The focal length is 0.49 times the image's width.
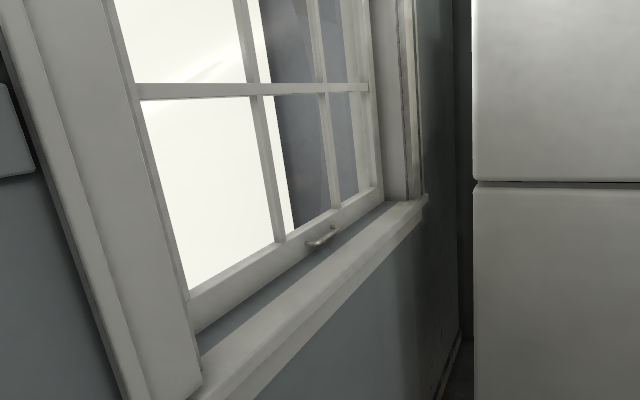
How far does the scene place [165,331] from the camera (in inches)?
13.27

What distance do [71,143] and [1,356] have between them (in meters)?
0.172

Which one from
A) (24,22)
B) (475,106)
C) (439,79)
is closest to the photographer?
(24,22)

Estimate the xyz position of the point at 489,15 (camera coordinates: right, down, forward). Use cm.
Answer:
(31.1, -33.8, 59.4)

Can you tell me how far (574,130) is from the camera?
22.58 inches

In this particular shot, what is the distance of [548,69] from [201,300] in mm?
694

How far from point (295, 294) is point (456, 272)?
129.0cm

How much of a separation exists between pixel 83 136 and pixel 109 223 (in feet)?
0.252

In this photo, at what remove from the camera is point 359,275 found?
2.311 feet

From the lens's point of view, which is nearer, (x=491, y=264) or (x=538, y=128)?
(x=538, y=128)

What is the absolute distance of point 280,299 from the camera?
0.539m

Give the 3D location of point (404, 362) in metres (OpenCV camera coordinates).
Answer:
(0.265, 0.511, 1.019)

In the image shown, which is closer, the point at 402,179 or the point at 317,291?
the point at 317,291

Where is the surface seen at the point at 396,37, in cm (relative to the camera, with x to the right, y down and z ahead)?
(20.3, -43.1, 86.2)

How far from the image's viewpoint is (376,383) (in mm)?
845

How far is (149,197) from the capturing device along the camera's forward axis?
31.8 centimetres

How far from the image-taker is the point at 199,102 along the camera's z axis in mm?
1512

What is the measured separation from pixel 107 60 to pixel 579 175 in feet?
2.383

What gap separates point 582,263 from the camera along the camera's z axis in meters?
0.623

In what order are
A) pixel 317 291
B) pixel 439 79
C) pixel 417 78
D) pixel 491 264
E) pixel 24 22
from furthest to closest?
pixel 439 79 → pixel 417 78 → pixel 491 264 → pixel 317 291 → pixel 24 22

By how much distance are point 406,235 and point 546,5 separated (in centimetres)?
59.7

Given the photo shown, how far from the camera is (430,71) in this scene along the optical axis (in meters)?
1.116

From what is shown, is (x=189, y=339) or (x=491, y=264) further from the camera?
(x=491, y=264)
